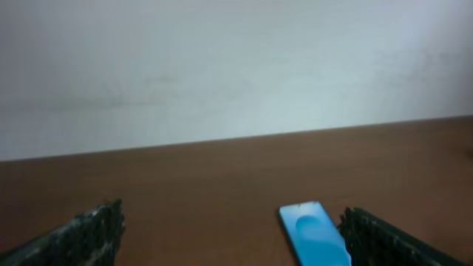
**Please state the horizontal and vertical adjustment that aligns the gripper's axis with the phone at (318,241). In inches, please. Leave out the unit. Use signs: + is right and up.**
+5, -9

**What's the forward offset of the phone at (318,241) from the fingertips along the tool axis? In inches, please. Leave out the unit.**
7

